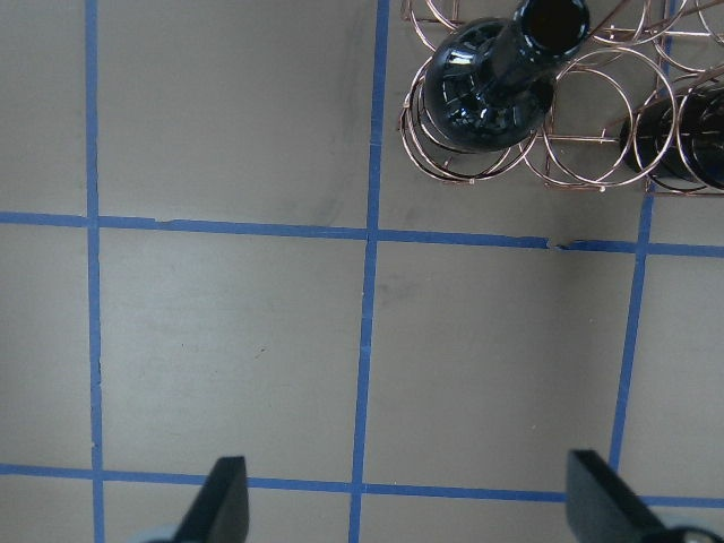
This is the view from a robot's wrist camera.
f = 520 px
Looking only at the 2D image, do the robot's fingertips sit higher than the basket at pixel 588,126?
No.

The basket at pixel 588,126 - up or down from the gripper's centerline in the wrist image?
Move up in the image.

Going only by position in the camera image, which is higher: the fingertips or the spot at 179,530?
The fingertips are higher in the camera image.

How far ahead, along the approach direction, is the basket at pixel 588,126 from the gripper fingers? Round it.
The basket at pixel 588,126: 12 in.

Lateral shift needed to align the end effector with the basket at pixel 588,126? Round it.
7 in right to line up with the basket at pixel 588,126.

